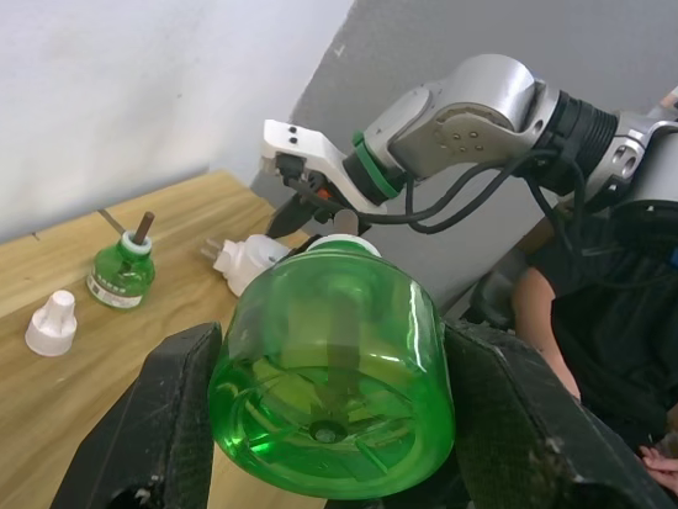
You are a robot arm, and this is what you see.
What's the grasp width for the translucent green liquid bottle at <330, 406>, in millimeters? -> 41 mm
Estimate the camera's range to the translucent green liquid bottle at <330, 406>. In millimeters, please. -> 82 mm
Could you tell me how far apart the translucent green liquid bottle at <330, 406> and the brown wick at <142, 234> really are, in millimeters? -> 270 mm
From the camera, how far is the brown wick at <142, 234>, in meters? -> 0.325 m
